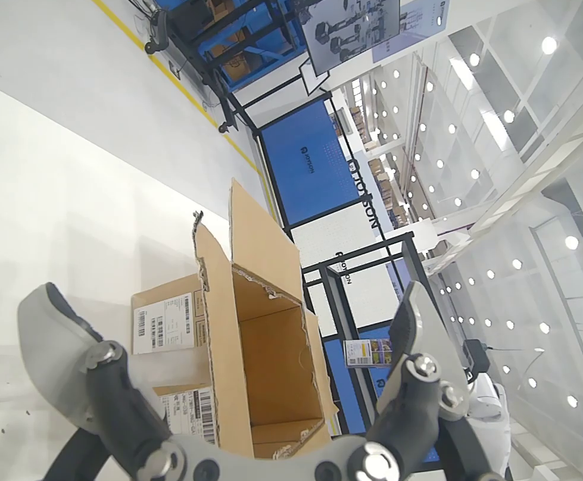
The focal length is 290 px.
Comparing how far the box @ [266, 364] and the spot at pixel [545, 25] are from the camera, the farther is the spot at pixel [545, 25].
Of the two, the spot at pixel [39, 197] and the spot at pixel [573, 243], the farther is the spot at pixel [573, 243].
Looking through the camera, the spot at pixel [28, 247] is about one foot away.
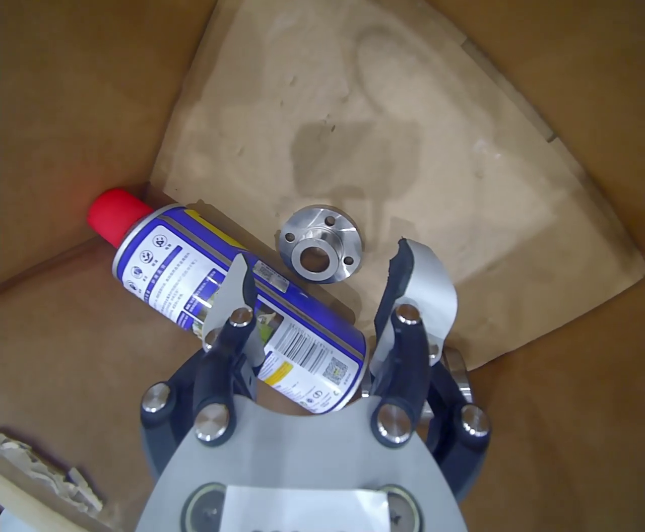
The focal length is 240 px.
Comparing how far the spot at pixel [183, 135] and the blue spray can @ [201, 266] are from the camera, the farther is the spot at pixel [183, 135].
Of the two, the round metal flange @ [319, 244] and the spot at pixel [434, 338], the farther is the round metal flange @ [319, 244].
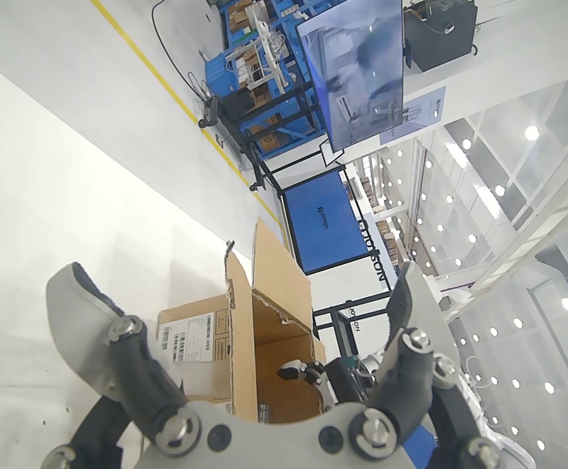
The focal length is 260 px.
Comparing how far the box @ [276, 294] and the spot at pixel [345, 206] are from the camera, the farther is the spot at pixel [345, 206].
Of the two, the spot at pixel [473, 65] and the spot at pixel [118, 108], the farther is the spot at pixel [473, 65].
